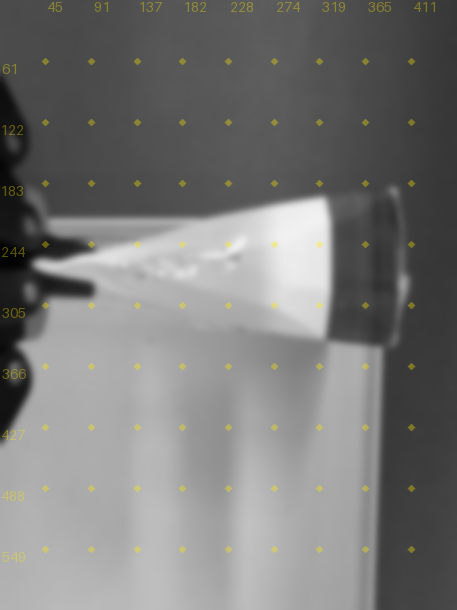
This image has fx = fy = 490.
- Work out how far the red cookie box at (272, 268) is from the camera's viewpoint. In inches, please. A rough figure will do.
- 5 inches
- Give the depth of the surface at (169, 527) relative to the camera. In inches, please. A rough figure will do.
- 11 inches
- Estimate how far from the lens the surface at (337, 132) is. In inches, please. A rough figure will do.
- 11 inches
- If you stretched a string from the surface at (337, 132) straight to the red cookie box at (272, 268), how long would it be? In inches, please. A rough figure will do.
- 7 inches
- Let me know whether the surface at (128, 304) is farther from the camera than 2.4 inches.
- Yes
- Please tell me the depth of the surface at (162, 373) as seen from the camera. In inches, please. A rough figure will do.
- 11 inches
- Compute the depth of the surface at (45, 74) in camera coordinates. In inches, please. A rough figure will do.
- 11 inches
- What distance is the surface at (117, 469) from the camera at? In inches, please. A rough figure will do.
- 11 inches
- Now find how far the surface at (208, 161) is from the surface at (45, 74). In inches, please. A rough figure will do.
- 4 inches
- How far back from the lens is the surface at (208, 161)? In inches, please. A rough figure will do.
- 11 inches
